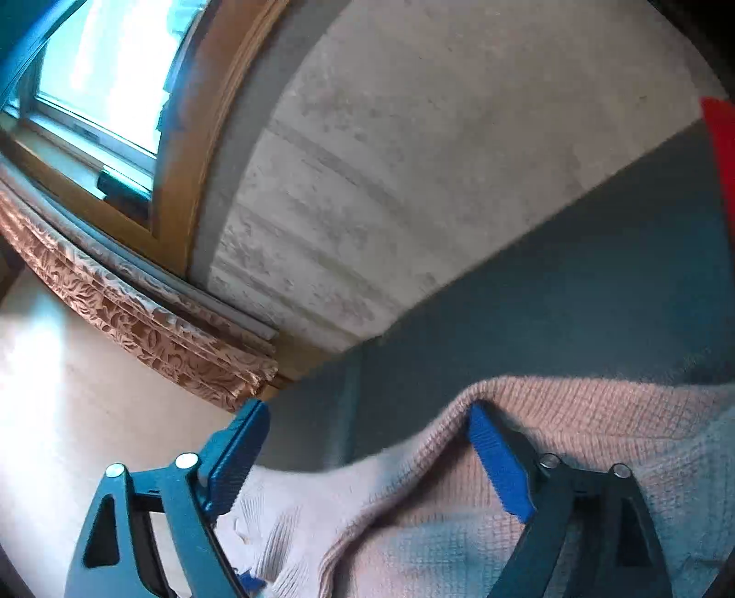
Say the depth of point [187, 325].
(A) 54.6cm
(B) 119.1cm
(A) 54.6cm
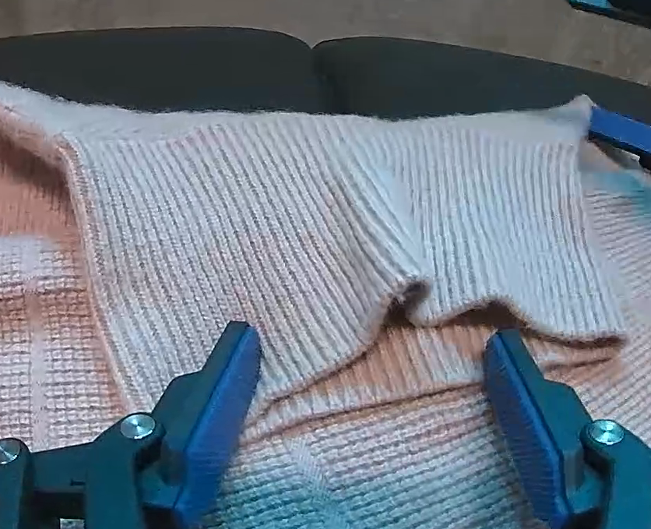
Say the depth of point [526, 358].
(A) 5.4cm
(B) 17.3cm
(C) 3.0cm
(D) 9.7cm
(D) 9.7cm
